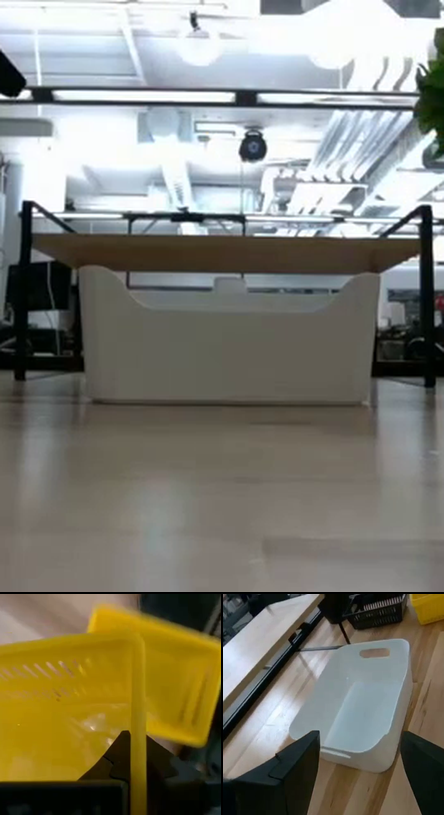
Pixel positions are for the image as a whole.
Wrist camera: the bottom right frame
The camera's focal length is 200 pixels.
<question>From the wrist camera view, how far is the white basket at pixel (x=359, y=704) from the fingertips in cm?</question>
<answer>About 26.5 centimetres.</answer>
